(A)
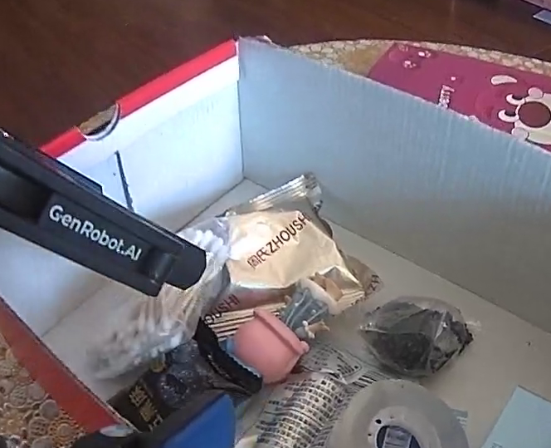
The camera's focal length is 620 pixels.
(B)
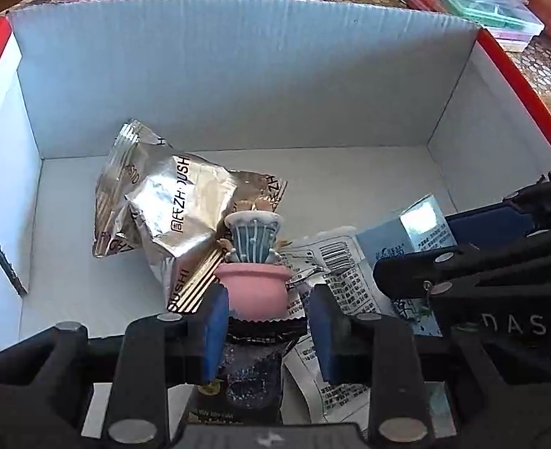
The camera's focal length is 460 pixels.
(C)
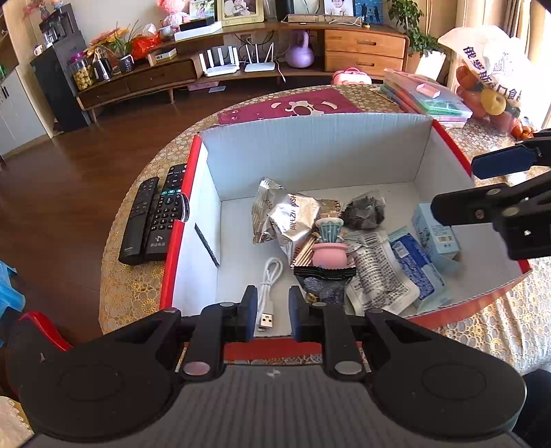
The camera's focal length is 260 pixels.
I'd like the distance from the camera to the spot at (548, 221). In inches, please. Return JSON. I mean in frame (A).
{"value_in": 11.3}
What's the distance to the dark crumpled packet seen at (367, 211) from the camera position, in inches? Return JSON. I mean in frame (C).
{"value_in": 10.7}
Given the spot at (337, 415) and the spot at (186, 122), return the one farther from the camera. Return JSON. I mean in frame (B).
{"value": "spot at (186, 122)"}
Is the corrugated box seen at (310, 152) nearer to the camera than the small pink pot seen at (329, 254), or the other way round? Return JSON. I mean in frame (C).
{"value": "small pink pot"}
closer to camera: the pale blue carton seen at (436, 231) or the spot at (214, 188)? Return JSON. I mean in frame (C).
{"value": "pale blue carton seen at (436, 231)"}
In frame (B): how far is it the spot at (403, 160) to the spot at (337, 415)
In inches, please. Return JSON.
{"value_in": 7.4}
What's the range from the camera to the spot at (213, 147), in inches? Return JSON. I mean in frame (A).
{"value_in": 15.8}
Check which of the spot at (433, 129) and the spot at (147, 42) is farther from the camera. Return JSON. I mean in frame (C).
{"value": "spot at (147, 42)"}
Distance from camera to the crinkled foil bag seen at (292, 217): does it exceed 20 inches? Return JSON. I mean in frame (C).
{"value": false}
